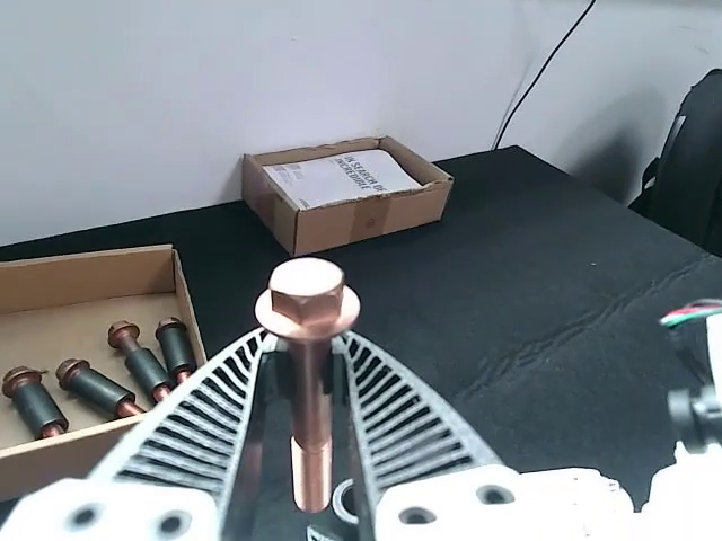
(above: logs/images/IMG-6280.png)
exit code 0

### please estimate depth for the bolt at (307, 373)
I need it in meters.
0.120 m

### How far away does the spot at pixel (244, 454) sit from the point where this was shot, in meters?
0.092 m

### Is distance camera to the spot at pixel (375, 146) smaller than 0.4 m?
no

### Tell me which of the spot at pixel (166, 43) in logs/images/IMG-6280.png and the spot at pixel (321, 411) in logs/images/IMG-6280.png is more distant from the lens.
the spot at pixel (166, 43) in logs/images/IMG-6280.png

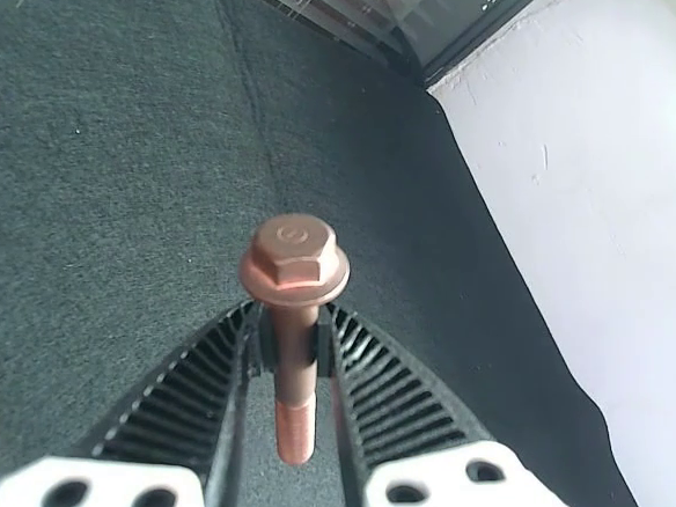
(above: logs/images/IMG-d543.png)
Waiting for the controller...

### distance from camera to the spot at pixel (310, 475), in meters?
0.312 m

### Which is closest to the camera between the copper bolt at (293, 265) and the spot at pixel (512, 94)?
the copper bolt at (293, 265)

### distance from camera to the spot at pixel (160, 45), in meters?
0.400 m

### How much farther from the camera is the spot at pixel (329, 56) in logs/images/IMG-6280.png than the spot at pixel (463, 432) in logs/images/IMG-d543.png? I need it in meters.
0.420 m

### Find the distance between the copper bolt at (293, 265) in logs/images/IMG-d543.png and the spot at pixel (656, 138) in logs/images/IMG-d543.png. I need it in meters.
0.647 m

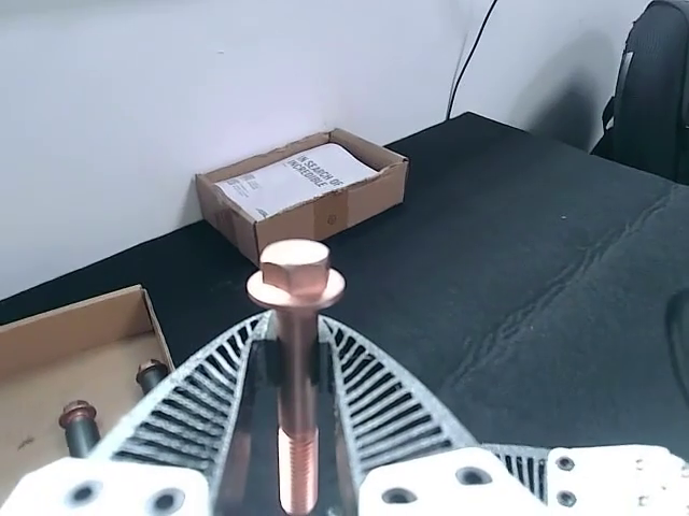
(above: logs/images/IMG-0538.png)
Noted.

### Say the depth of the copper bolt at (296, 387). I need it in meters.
0.127 m

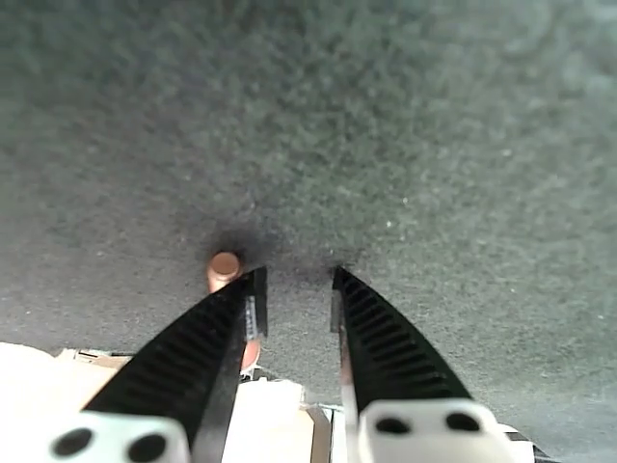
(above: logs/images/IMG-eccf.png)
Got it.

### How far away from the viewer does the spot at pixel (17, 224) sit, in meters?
0.142 m

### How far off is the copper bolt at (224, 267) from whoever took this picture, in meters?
0.128 m

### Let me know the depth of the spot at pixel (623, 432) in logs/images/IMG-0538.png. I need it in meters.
0.334 m

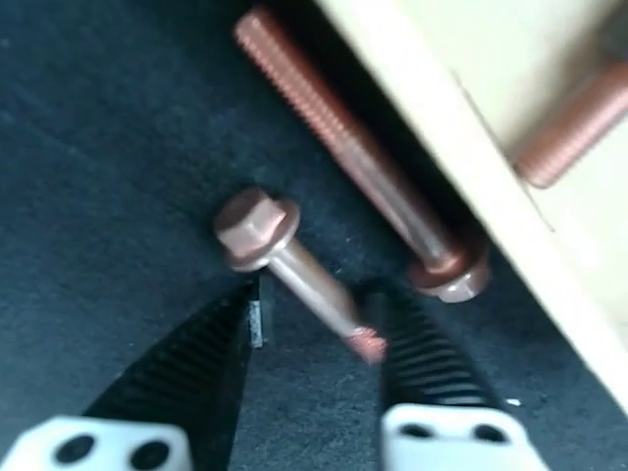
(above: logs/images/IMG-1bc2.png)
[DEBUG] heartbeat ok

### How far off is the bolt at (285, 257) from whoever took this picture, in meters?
0.105 m

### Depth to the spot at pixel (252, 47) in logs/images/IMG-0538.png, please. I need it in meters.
0.517 m

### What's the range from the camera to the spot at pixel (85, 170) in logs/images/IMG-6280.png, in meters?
0.427 m

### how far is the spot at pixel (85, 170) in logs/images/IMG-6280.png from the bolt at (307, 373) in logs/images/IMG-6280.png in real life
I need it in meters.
0.387 m

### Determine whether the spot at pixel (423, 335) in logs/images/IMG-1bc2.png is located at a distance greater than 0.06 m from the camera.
yes

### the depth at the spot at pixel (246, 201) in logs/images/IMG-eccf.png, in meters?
0.106 m

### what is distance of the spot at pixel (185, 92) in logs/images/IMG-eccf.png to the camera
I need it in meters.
0.080 m

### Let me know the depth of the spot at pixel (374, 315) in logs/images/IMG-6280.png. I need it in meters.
0.445 m

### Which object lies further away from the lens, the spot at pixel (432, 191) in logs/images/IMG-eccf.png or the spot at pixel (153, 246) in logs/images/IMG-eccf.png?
the spot at pixel (153, 246) in logs/images/IMG-eccf.png

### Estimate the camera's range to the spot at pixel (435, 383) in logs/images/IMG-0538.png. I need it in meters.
0.366 m

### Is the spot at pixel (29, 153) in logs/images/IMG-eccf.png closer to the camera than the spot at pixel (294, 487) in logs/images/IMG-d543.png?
yes

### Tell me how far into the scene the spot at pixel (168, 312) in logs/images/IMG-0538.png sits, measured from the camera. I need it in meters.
0.436 m

